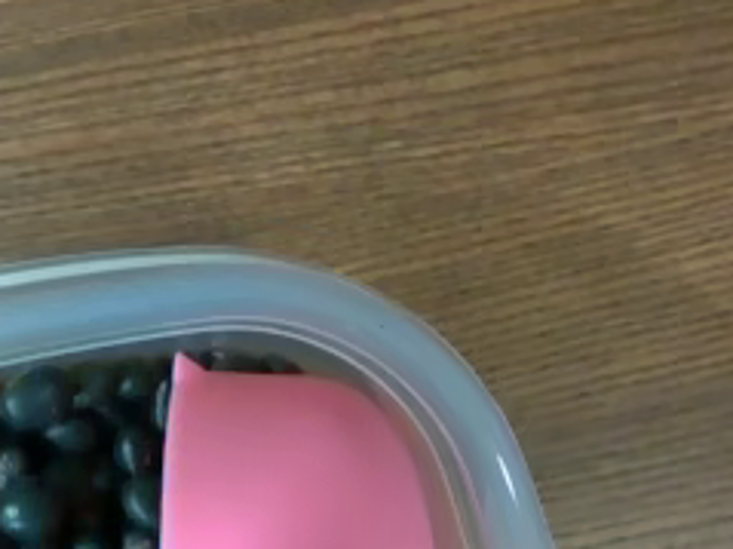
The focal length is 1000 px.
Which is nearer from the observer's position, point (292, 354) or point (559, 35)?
point (292, 354)

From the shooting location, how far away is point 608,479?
0.21 meters

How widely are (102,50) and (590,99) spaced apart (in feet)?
0.33

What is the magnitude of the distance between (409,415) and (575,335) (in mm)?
82

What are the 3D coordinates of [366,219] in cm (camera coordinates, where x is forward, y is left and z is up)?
(20.6, 0.1, 1.1)

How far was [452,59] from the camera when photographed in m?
0.21

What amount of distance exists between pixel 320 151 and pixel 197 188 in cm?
2.6

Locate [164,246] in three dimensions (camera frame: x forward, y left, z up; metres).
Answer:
(0.200, 0.042, 0.006)

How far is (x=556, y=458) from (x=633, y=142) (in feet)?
0.21

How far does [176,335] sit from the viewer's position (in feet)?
0.43

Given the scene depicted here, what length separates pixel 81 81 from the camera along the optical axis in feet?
0.65

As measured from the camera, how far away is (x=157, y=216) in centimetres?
20.1

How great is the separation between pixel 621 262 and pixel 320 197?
0.203 ft

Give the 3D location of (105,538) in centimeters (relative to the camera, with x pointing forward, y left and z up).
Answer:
(14.5, 3.9, -4.0)

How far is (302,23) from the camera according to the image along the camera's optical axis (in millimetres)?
206

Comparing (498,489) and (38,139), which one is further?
(38,139)

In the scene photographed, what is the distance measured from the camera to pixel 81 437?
15.0 cm

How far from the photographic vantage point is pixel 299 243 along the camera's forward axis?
20.4cm

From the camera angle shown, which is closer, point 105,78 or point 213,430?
point 213,430

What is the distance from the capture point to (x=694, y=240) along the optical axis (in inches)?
8.49

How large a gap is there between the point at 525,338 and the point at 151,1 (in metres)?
0.10
